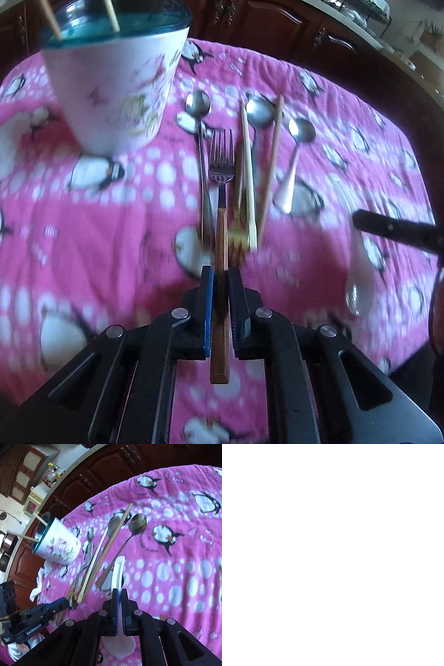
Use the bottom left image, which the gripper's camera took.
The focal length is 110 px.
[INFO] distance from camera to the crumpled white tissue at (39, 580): 361 millimeters
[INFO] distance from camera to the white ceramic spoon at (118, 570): 145 millimeters
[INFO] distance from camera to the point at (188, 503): 136 millimeters
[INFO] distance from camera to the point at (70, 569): 276 millimeters
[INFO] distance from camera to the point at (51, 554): 241 millimeters
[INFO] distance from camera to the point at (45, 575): 374 millimeters
